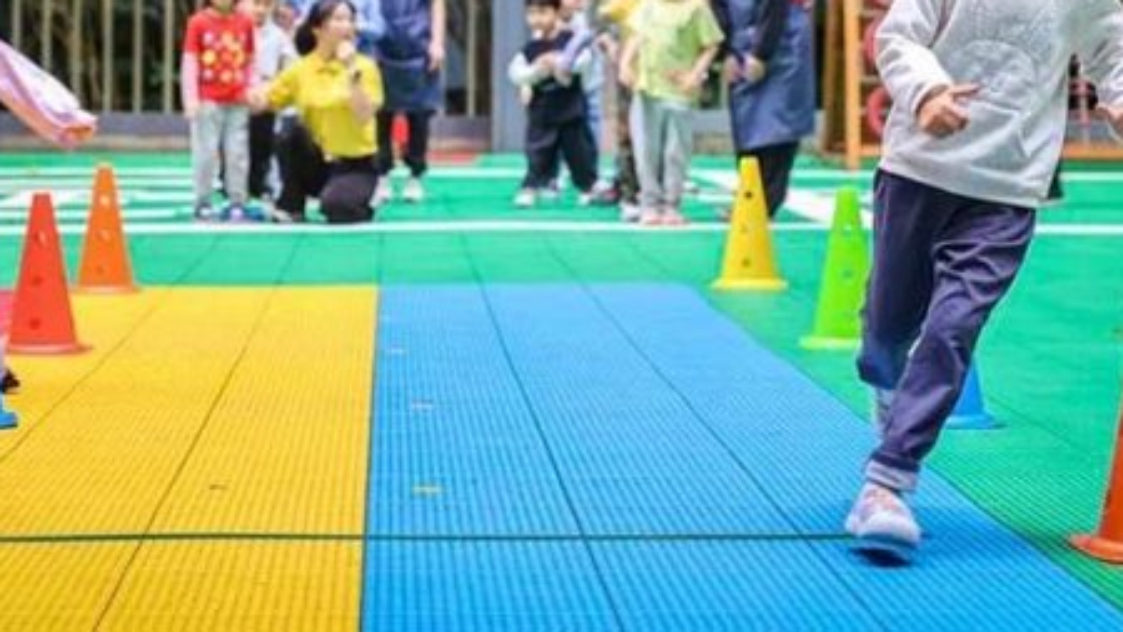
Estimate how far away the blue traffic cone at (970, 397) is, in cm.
684.8
